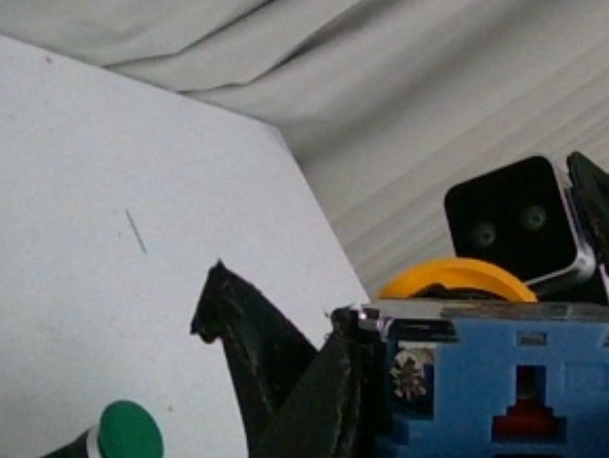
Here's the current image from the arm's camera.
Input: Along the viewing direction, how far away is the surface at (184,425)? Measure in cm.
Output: 57.4cm
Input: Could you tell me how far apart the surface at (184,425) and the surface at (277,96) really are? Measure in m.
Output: 0.412m
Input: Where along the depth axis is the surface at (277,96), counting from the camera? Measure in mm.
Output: 884mm
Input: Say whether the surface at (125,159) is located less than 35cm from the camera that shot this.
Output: no
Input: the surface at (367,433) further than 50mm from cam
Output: yes
